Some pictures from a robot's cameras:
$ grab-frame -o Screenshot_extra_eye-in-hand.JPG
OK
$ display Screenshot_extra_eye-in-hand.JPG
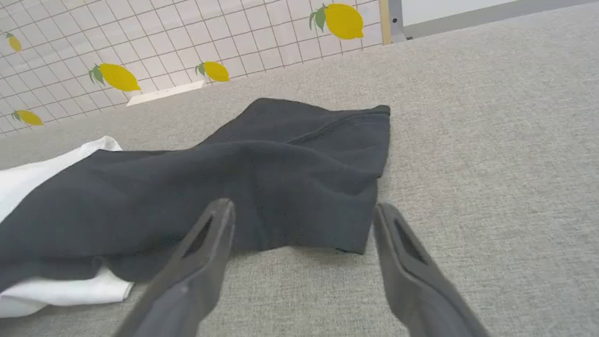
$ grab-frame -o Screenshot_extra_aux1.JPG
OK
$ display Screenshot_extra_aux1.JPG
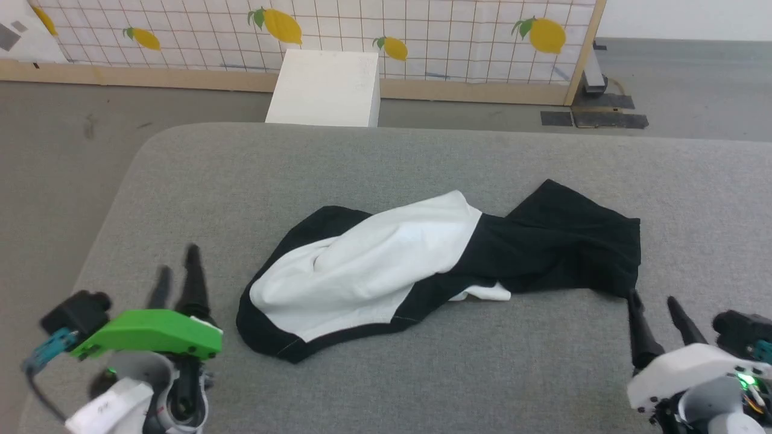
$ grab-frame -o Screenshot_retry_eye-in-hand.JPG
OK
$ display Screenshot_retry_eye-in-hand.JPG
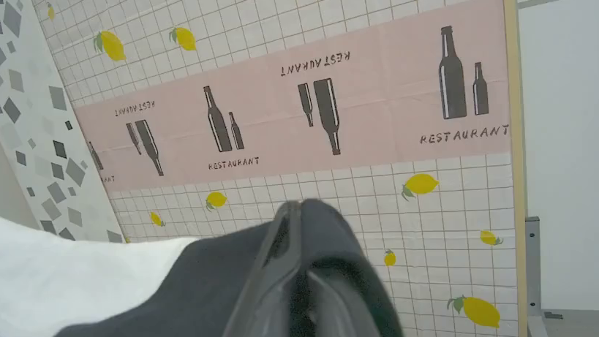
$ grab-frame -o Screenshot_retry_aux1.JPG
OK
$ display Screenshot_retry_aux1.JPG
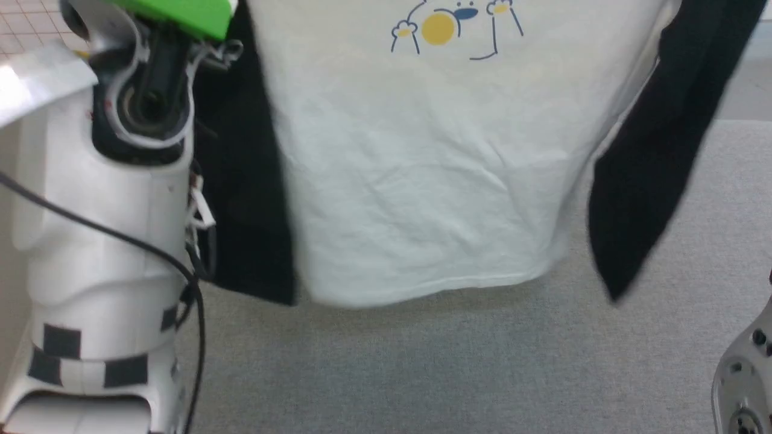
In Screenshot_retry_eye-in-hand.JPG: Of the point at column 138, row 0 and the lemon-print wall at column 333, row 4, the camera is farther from the point at column 138, row 0.
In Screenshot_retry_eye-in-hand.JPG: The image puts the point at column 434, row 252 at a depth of 34.9in.
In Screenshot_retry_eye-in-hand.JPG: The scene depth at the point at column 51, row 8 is 42.7in.
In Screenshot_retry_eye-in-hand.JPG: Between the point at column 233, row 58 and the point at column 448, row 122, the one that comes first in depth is the point at column 448, row 122.
